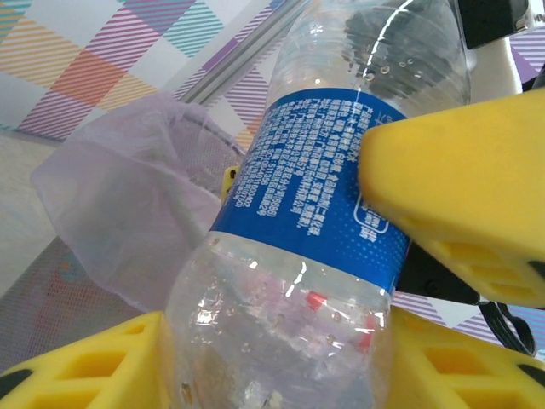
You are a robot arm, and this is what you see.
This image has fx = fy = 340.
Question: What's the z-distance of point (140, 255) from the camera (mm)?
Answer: The camera is 181 millimeters from point (140, 255).

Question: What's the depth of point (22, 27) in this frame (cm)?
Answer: I'd say 41.9 centimeters.

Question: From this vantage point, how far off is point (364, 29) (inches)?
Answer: Maybe 3.4 inches.

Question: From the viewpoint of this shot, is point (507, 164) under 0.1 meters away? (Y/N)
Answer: Y.

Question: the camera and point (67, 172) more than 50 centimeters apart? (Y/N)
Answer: N.

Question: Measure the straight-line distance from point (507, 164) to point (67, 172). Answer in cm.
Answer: Roughly 21.6 centimeters in a straight line.

